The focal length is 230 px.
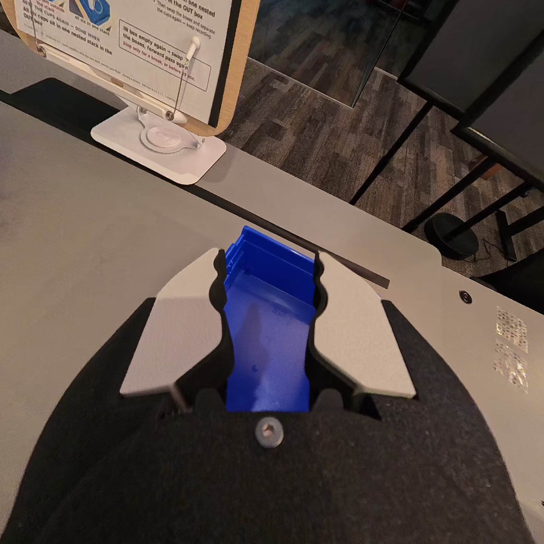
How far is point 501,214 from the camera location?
2.021 meters

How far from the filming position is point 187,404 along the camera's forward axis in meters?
0.065

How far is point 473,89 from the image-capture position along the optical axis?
0.643m

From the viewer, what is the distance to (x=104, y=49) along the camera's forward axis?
1.003 ft

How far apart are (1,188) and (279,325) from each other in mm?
482

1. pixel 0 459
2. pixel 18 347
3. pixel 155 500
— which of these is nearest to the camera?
pixel 155 500

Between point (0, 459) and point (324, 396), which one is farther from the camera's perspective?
point (0, 459)

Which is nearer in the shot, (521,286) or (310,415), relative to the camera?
(310,415)

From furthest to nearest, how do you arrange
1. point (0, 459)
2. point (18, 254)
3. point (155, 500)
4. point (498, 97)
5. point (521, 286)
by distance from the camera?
point (521, 286) > point (498, 97) > point (18, 254) > point (0, 459) > point (155, 500)

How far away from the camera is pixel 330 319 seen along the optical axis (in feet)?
0.267

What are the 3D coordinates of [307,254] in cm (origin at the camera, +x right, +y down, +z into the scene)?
(7.0, -3.5, 45.2)

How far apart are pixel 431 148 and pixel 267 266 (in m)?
2.813

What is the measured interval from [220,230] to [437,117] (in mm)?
3519

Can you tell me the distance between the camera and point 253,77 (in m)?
2.109

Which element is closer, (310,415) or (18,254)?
(310,415)

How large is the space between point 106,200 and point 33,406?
304mm

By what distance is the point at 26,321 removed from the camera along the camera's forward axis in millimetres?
292

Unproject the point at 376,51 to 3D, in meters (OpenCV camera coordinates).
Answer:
(1.441, -3.039, 3.193)

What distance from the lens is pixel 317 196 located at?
0.531 m

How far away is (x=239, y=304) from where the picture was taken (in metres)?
0.369

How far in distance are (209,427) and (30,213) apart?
48.3 cm

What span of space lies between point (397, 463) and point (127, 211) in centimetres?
46.3

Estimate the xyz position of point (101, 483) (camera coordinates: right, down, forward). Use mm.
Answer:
(-30, 38, 41)
